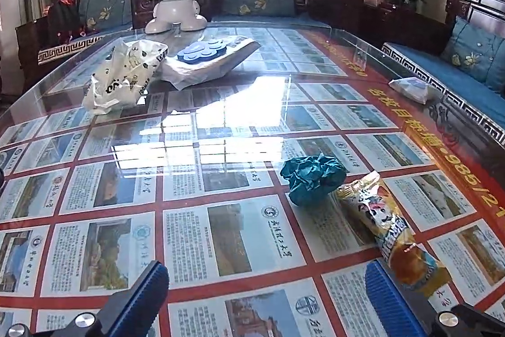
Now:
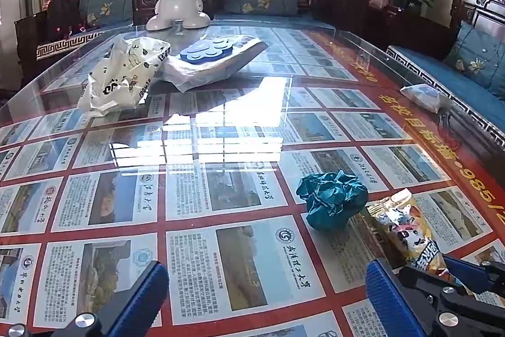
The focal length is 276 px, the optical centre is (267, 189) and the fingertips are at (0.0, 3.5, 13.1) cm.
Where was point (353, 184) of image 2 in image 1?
[331, 163]
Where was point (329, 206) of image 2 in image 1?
[307, 182]
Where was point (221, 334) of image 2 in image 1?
[209, 296]
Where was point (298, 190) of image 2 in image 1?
[281, 171]
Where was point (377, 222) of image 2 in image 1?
[346, 203]
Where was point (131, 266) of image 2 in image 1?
[131, 240]
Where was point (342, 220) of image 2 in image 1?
[320, 194]
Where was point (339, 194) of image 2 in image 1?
[316, 171]
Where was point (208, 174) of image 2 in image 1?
[201, 162]
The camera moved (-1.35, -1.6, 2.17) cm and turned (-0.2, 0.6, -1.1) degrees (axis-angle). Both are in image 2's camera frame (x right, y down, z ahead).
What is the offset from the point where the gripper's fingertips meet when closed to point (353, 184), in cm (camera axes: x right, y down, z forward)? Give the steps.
In image 1: (331, 163)
Lens distortion: small
With the camera's turn undone = (331, 163) rotated by (0.2, -0.6, 1.1) degrees = (328, 163)
Shift in x = 328 - 353 = -25 px
Pixels from centre = 328 - 267 = 61 px
Depth = (focal length × move right - pixels from centre × move ahead) / shift = (276 × (-1.35) - 61 × 2.17) / (-25) = (-372.6 - 132.37) / (-25) = -504.97 / (-25) = 20.2 cm
Right of the camera ≈ 6.5 cm
Down from the camera ≈ -0.4 cm
From the fingertips = (right, down, depth) - fingertips = (6.5, -0.4, 20.2) - (0.0, 3.5, 13.1) = (6.5, -3.9, 7.1) cm
Would the fingertips close on that exact spot? no
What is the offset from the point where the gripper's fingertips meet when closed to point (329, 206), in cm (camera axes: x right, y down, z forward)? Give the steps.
In image 1: (307, 182)
Lens distortion: small
With the camera's turn undone = (307, 182) rotated by (0.2, -0.6, 1.1) degrees = (304, 182)
Shift in x = 304 - 329 = -25 px
Pixels from centre = 304 - 267 = 37 px
Depth = (focal length × move right - pixels from centre × move ahead) / shift = (276 × (-1.35) - 37 × 2.17) / (-25) = (-372.6 - 80.29) / (-25) = -452.89 / (-25) = 18.1 cm
Right of the camera = (x - centre x) × depth / focal length = (329 - 267) × 18.1 / 276 = 4.1 cm
Down from the camera = (y - centre y) × depth / focal length = (206 - 189) × 18.1 / 276 = 1.1 cm
From the fingertips = (right, down, depth) - fingertips = (4.1, 1.1, 18.1) - (0.0, 3.5, 13.1) = (4.1, -2.4, 5.0) cm
Would the fingertips close on that exact spot? no
